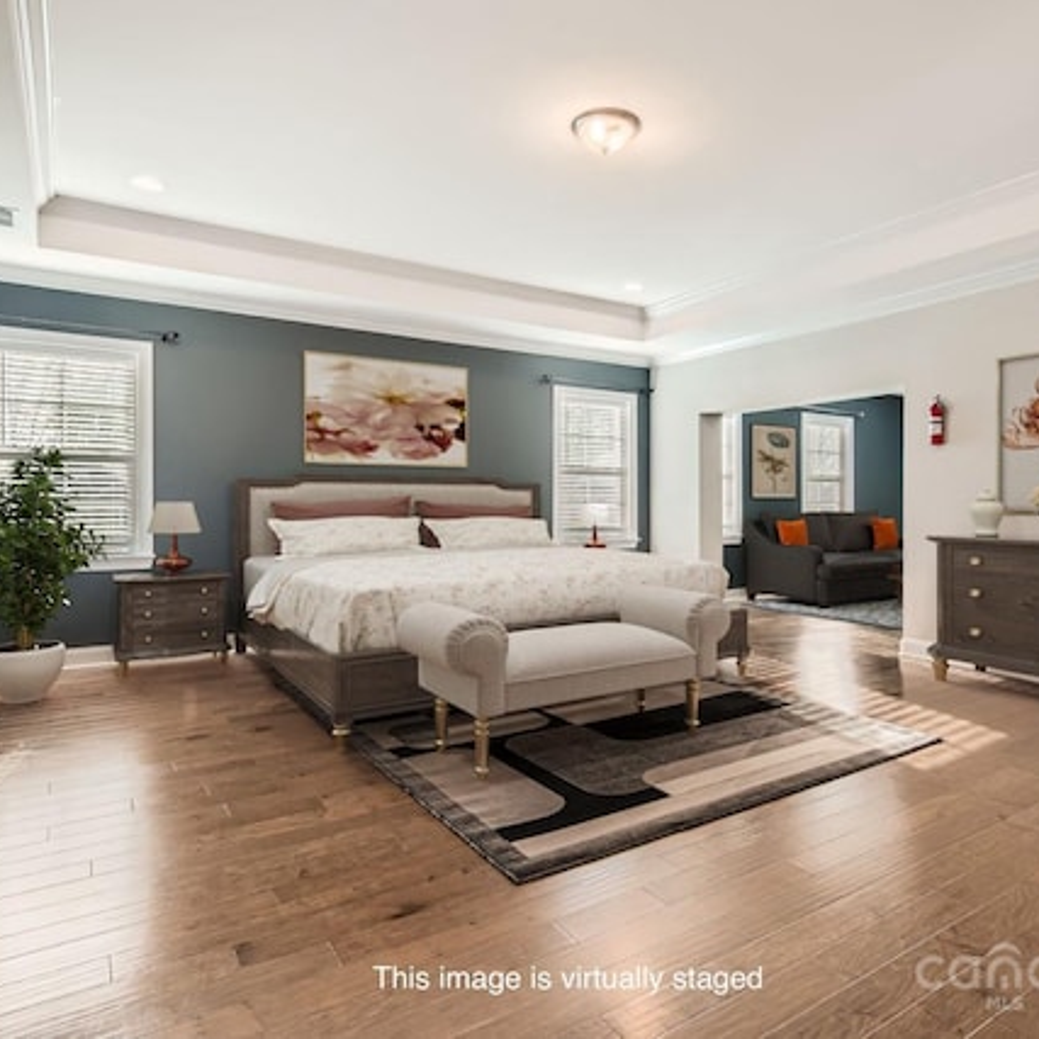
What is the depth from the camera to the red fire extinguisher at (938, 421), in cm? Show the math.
Opposite edges: (938, 396), (937, 446)
Actual span parallel to the image plane ≈ 34.4 cm
Apparent span = √((938 - 937)² + (446 - 396)²) = 50 px
Focal length ≈ 770 px
Distance = focal length × actual span / apparent span = 770 × 34.4 / 50 = 529.8 cm
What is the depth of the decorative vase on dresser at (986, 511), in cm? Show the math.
Opposite edges: (987, 491), (987, 537)
Actual span parallel to the image plane ≈ 28.8 cm
Apparent span = 537 - 491 = 46 px
Distance = focal length × actual span / apparent span = 770 × 28.8 / 46 = 482.1 cm
